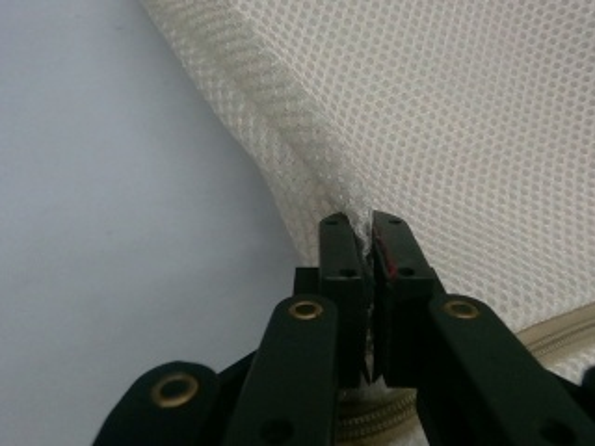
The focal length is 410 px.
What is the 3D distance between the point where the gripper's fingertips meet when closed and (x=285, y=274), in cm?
3.3

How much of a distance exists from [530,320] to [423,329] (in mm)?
76

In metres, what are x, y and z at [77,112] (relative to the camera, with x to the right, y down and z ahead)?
(-0.089, -0.045, 0.168)

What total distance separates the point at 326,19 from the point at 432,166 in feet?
0.270

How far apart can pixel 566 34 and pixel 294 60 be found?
0.442 ft

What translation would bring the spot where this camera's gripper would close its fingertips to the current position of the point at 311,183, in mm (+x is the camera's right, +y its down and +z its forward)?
(-11, -20, 15)

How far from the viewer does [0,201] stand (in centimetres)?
15.3

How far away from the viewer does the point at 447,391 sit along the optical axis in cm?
6.4

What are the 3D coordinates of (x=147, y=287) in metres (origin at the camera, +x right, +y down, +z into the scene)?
(-0.051, 0.022, 0.141)

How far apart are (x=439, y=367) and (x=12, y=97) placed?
0.190 m

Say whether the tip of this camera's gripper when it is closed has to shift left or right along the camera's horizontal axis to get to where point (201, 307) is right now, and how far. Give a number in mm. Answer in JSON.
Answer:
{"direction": "left", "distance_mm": 48}

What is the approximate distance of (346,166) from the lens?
12.3 centimetres

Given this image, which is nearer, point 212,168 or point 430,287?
point 430,287

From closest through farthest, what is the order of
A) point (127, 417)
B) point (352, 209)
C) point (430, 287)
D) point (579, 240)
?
point (127, 417) → point (430, 287) → point (352, 209) → point (579, 240)

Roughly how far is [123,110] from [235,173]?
5.6cm

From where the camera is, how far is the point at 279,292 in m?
0.139

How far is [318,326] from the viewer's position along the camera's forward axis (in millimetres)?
68

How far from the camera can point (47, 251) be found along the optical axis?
146mm

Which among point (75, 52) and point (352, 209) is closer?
point (352, 209)

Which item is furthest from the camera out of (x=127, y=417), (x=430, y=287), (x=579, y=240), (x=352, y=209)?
(x=579, y=240)

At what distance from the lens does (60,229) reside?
0.489 feet

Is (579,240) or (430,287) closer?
(430,287)

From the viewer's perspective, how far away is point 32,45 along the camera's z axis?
181 millimetres

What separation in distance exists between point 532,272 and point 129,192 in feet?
0.498

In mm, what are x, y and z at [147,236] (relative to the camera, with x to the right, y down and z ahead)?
(-54, 5, 148)

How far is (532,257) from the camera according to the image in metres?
0.146

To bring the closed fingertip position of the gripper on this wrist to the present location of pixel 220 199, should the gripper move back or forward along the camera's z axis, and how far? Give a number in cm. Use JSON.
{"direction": "forward", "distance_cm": 4.1}
